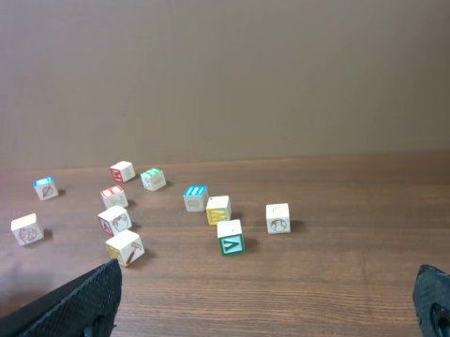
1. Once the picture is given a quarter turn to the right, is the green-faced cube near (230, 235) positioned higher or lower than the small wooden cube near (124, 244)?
lower
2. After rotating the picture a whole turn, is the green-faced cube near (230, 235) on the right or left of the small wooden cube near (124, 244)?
right
